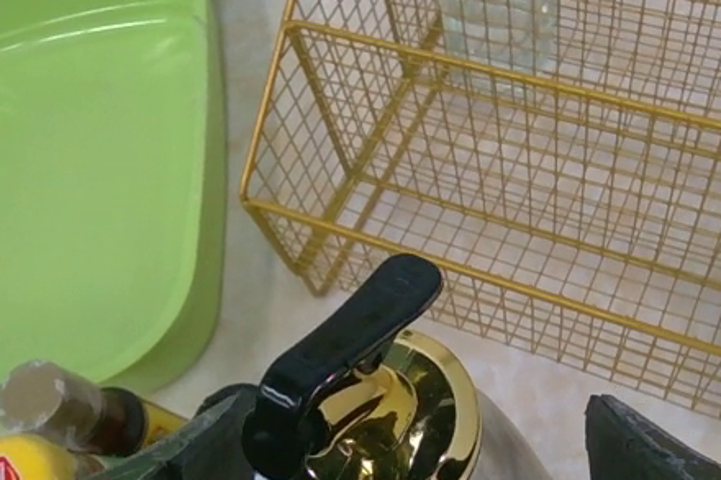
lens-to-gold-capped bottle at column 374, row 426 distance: 11.4 centimeters
